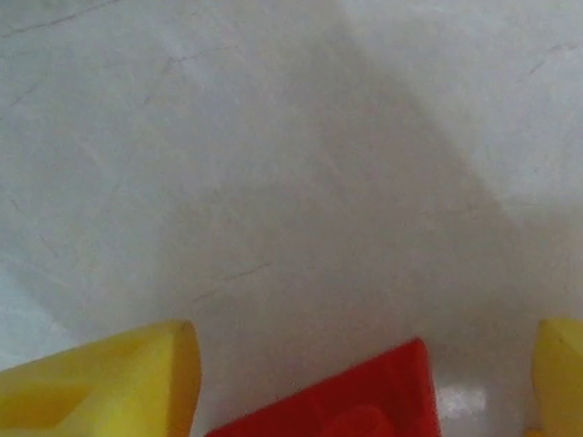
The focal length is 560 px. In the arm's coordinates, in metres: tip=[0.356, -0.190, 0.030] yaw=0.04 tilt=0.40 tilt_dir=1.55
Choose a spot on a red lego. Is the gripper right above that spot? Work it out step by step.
Red lego: at (328, 427)
Going straight down, the gripper lands at: (363, 320)
Error right in the picture ≈ -0.007 m
Error up in the picture ≈ -0.015 m
Picture right, in the arm's axes = (cos(yaw), sin(yaw)) = (cos(0.04), sin(0.04)) = (0.999, 0.040)
Picture up, in the arm's axes = (-sin(yaw), cos(yaw)) = (-0.040, 0.999)
Move = error right × picture right + error up × picture up = -0.007 × (0.999, 0.040) + (-0.015) × (-0.040, 0.999) = (-0.006, -0.015) m
Target = tip + move = (0.356, -0.190) + (-0.006, -0.015) = (0.350, -0.205) m
Length of the move = √((-0.006)² + (-0.015)²) = 0.016 m
Lined up (within 0.02 m)? 0.016 < 0.02, so yes
